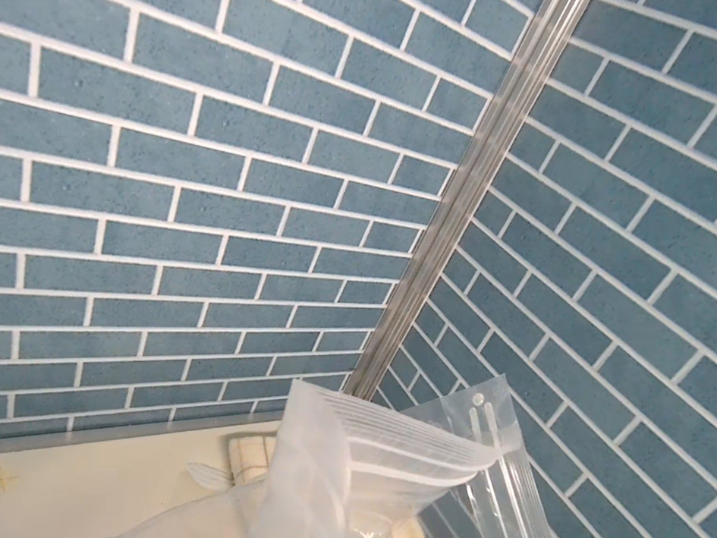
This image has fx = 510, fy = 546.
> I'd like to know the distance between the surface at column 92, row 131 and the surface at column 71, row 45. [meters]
approx 0.059 m
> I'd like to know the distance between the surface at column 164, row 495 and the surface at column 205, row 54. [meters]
approx 0.417 m
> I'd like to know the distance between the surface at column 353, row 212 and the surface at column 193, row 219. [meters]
approx 0.190 m
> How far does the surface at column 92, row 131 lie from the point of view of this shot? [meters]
0.415 m.
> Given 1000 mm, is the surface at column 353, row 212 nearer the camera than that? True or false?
true
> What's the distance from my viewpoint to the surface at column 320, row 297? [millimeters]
Looks like 663 mm.
